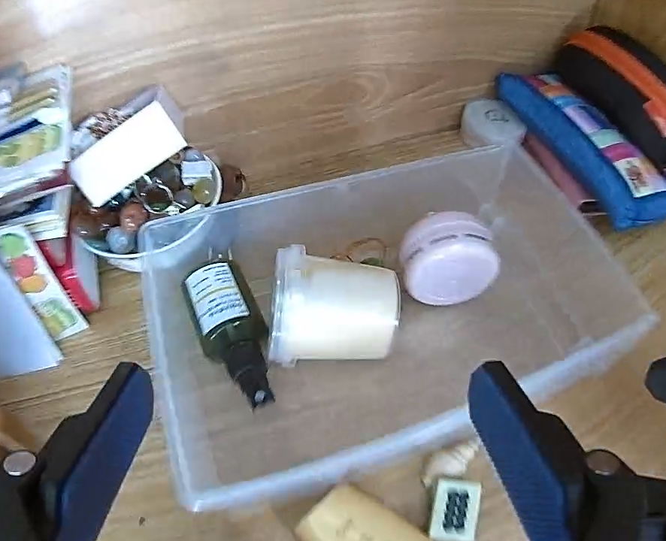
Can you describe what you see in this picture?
A clear plastic bin holding a dark spray bottle, a cream-colored tub with a clear lid and a round pink container sits between my gripper's fingers, with a bowl of beads, stacked cards and fabric pouches around it.
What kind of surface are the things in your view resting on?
They are resting on a surface with a light brown wood grain.
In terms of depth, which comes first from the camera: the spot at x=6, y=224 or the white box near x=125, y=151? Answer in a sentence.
It's the spot at x=6, y=224.
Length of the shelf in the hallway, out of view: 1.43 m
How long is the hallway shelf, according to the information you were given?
The hallway shelf is 1.43 m long.
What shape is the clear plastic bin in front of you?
The clear plastic bin is rectangular.
